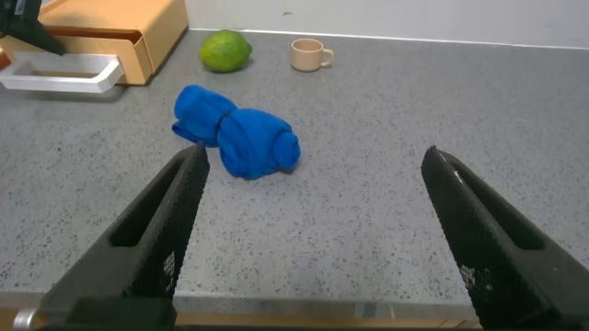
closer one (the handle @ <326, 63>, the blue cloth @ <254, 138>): blue cloth
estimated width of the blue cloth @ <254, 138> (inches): 2.6
